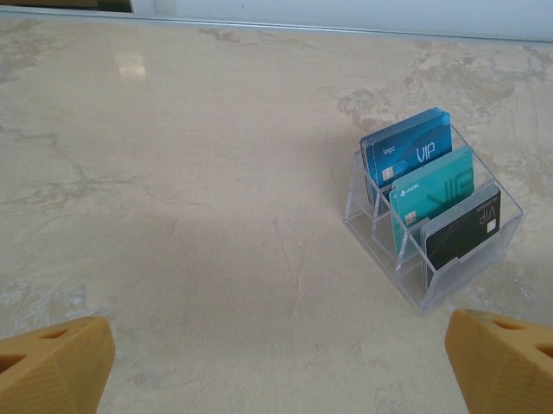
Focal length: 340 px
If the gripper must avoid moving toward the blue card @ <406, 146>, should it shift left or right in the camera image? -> left
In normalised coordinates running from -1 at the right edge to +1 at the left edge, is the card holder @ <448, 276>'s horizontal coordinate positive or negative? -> negative
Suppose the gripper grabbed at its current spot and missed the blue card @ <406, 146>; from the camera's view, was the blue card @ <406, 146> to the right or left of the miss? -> right
